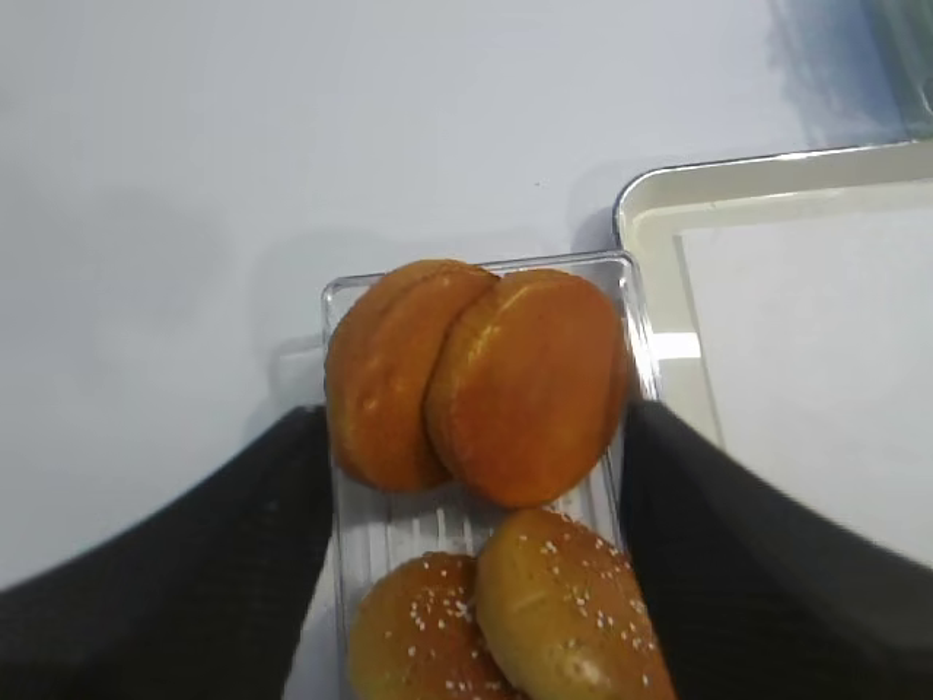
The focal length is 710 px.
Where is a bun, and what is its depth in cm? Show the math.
Position in the image: (384, 350)
Edges: (371, 485), (425, 261)
Apparent size = √((425 − 371)² + (485 − 261)²) = 230 px
True size ≈ 8.6 cm
Depth = focal length × true size ÷ apparent size = 710 × 8.6 ÷ 230 = 26.5 cm
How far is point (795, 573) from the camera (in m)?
0.067
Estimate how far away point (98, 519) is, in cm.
31.8
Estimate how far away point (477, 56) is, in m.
0.391
